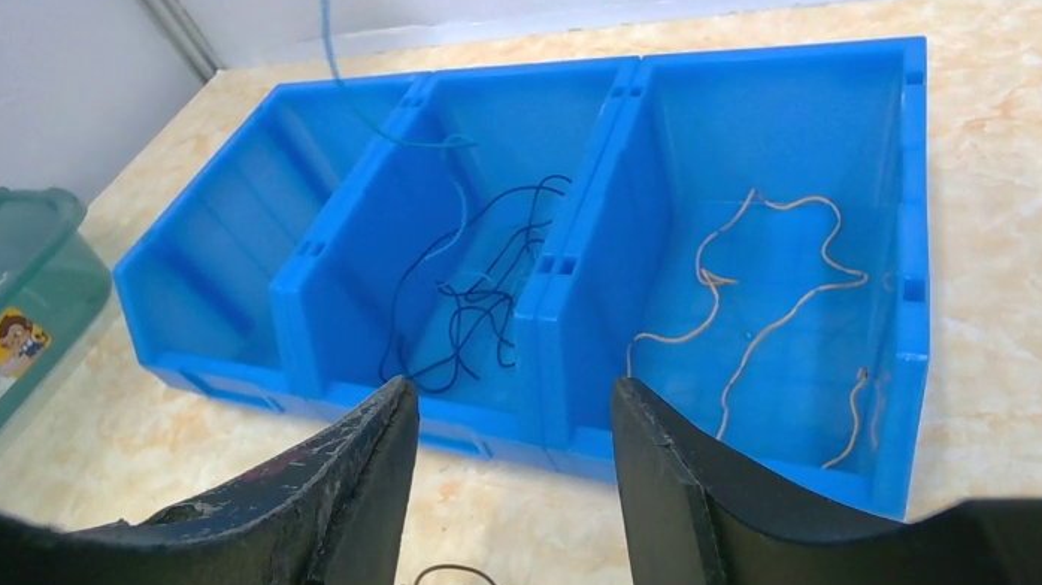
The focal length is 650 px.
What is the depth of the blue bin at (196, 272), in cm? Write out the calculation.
Actual size ≈ 24.7 cm
Opposite edges: (197, 392), (296, 83)
Apparent size = √((296 − 197)² + (392 − 83)²) = 324 px
Depth = focal length × actual size / apparent size = 650 × 24.7 / 324 = 49.6 cm
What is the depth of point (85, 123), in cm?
77.4
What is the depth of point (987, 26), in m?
0.493
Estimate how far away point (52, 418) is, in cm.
51.3
